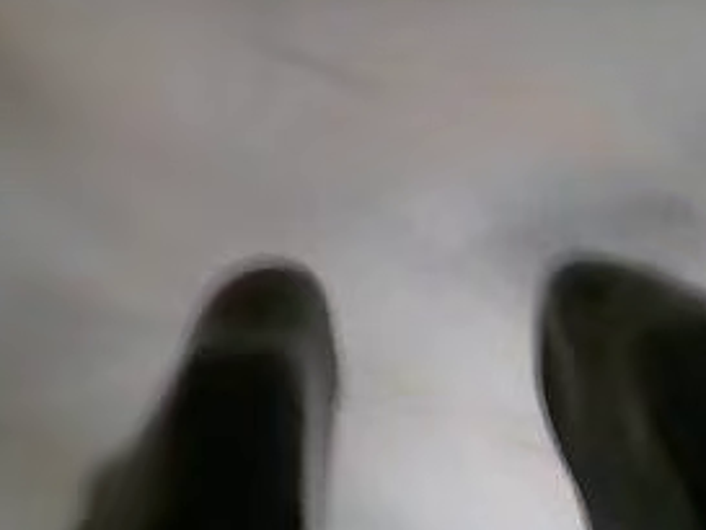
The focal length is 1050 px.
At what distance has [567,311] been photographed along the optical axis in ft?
0.298

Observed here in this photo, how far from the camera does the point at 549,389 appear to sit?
102mm

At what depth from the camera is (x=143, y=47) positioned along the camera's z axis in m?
0.851

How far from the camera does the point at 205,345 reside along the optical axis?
79mm

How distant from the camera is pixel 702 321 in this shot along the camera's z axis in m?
0.078
